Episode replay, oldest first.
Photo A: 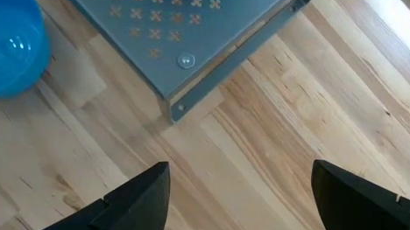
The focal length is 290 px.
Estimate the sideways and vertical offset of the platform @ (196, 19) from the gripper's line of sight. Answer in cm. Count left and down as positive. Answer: 2.2, -5.5
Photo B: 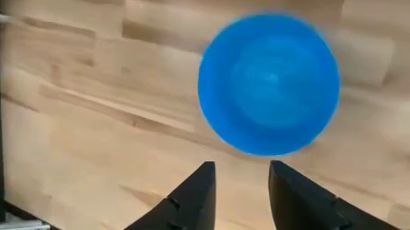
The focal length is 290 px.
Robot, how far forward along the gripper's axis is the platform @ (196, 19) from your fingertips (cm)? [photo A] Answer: 8.4
